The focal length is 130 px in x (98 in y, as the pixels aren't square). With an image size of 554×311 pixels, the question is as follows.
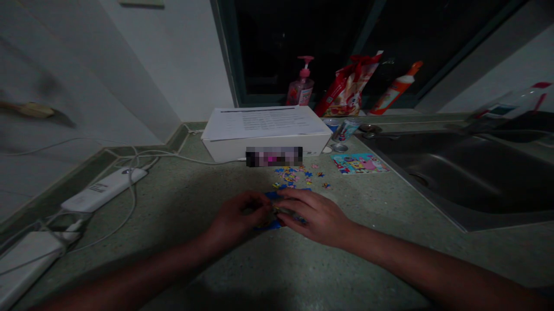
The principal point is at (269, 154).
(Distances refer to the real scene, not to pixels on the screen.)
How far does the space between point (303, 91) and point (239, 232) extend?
567 millimetres

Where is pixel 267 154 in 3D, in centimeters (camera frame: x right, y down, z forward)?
(-0.6, 0.0, 41.9)

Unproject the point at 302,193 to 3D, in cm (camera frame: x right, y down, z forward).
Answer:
(5.7, 8.6, 22.8)

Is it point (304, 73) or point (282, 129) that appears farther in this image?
point (304, 73)

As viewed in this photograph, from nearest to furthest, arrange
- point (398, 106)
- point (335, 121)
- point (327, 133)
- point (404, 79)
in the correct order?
point (327, 133), point (335, 121), point (404, 79), point (398, 106)

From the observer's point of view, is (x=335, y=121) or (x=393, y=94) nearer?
(x=335, y=121)

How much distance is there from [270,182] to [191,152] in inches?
12.27

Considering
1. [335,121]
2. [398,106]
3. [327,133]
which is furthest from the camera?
[398,106]

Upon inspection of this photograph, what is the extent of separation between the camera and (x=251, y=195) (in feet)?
0.818

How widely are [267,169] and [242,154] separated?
9.5 cm

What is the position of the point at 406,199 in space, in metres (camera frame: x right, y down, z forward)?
(0.342, 0.149, 0.335)

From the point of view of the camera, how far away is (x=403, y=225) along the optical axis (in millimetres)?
288

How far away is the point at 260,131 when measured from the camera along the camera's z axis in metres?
0.361

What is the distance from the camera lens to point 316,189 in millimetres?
352

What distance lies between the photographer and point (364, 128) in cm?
59.7

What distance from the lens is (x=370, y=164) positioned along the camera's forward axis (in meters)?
0.426

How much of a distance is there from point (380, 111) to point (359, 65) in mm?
297

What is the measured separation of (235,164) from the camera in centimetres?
42.1

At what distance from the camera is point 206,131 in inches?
13.91

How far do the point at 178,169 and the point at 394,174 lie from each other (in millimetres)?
650

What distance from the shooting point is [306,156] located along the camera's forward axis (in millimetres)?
441

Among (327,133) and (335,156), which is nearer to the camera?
(327,133)

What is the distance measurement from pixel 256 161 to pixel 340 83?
1.566 ft
